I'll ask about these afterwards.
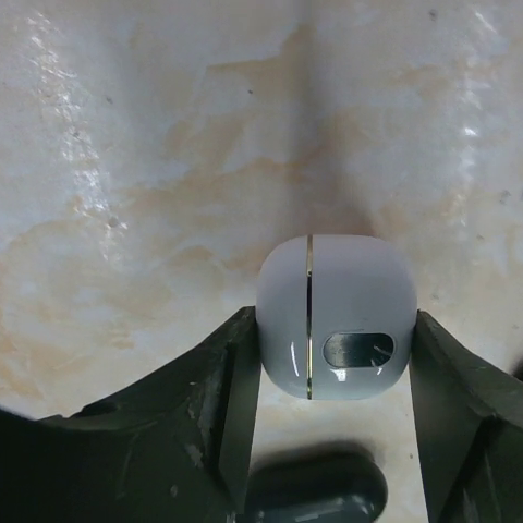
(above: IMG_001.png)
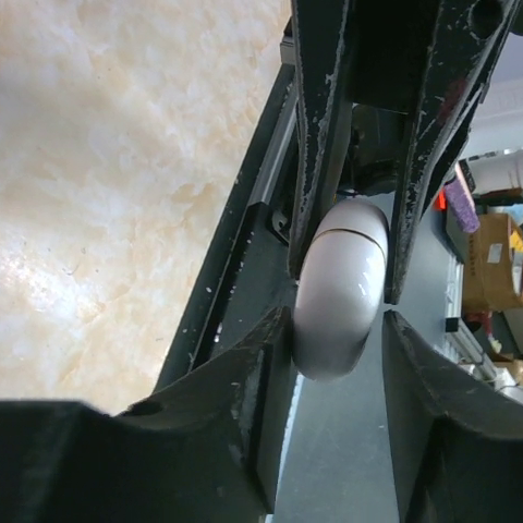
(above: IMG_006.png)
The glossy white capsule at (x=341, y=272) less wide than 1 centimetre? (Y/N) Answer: N
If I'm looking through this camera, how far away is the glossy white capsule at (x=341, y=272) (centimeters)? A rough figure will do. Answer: 12
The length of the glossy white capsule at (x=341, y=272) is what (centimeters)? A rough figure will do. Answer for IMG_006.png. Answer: 5
